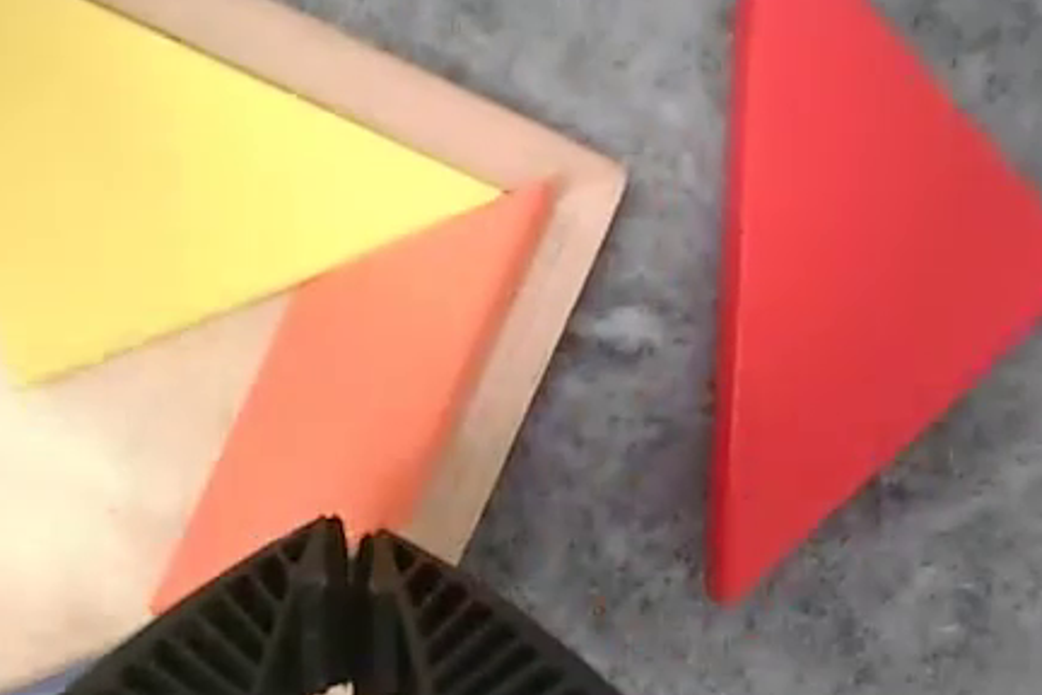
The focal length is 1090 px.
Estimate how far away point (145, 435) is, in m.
0.151
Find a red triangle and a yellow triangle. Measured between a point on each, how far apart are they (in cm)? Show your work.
Red triangle: pixel (891, 257), depth ≈ 14.9 cm
Yellow triangle: pixel (131, 189), depth ≈ 14.4 cm
Offset across the image ≈ 10.2 cm
Depth offset = 14.9 - 14.4 = 0.5 cm
Straight-line distance = √(offset across the image² + depth offset²) = √(10.2² + 0.5²) = 10.2 cm
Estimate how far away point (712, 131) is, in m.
0.155
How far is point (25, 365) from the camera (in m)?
0.145
